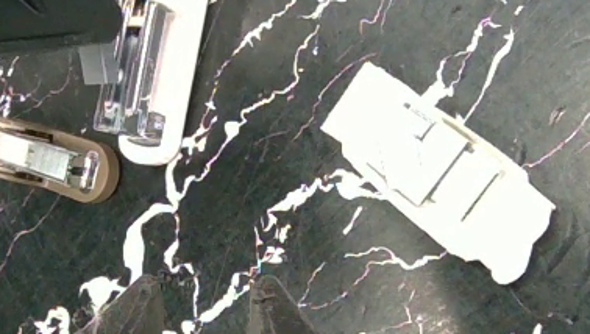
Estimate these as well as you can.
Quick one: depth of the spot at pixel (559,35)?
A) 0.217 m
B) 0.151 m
A
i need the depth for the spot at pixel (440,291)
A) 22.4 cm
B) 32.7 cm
A
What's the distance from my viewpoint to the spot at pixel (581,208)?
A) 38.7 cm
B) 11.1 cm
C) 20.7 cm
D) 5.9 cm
C
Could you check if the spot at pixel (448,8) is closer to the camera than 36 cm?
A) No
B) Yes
B
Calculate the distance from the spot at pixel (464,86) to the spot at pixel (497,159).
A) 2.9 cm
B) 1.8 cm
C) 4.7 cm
A
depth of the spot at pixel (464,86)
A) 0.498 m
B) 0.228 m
B
